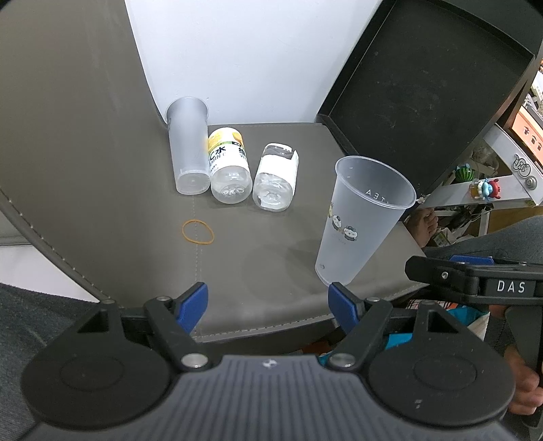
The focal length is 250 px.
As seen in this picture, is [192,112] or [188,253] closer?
[188,253]

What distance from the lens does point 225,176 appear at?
0.332m

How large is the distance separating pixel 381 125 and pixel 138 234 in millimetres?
455

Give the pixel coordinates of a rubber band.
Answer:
[198, 231]

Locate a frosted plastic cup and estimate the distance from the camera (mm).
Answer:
[360,221], 215 mm

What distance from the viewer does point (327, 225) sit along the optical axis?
255mm

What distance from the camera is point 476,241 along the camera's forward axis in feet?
1.012

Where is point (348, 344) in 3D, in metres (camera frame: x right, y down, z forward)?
(0.024, 0.033, 0.068)

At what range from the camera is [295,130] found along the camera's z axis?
1.682ft

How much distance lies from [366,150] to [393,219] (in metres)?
0.322

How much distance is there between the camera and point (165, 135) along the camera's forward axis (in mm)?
408

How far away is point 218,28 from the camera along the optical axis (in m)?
0.339

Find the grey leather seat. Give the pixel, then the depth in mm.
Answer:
(272, 271), 308 mm

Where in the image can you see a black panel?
(424,85)

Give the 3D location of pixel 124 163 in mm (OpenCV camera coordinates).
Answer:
(-162, -79, 248)

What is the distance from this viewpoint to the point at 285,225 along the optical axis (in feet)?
1.164

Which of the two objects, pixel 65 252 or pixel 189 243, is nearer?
pixel 65 252

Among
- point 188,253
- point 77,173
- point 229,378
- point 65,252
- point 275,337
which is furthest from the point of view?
point 188,253

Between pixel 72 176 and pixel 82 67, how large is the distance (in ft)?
0.358

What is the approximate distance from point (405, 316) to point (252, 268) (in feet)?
0.760

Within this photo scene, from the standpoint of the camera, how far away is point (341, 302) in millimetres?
118
